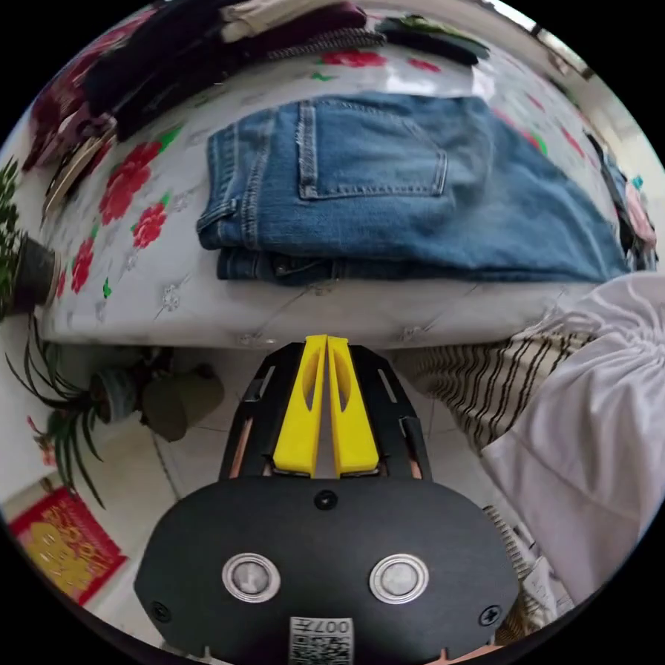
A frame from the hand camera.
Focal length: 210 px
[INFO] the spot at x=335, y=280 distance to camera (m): 0.19
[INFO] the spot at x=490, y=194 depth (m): 0.16
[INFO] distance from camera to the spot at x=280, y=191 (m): 0.15
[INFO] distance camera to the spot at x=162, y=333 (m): 0.22
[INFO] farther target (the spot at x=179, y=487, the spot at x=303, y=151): spot at x=179, y=487
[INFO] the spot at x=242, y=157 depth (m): 0.15
